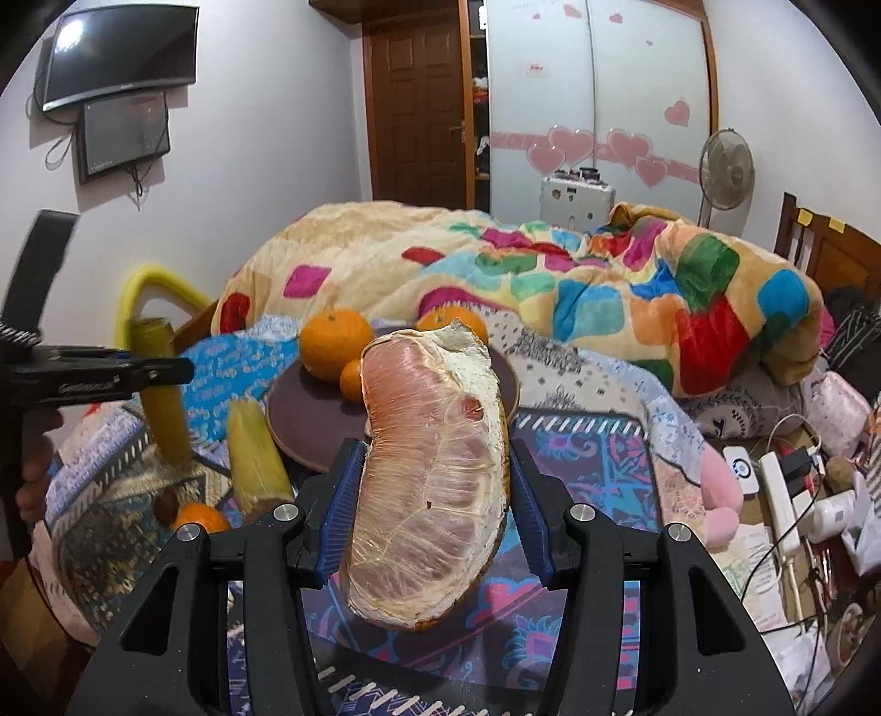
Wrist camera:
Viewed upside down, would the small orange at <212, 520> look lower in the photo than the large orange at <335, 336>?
no

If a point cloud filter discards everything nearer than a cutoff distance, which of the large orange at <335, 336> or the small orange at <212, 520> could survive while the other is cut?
the large orange

